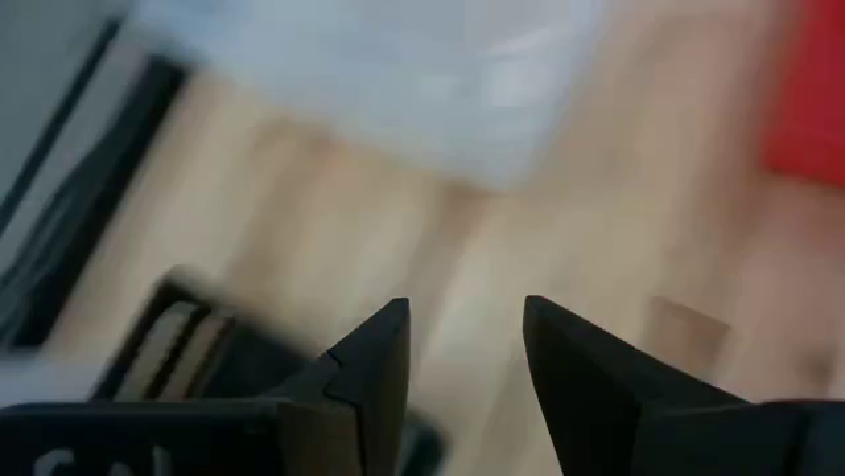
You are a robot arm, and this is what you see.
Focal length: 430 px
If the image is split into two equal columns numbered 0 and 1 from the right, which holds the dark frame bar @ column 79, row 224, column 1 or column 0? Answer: Column 1
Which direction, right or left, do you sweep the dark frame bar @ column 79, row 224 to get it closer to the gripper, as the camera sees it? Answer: Right
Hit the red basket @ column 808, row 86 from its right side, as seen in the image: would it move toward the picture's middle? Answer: Yes
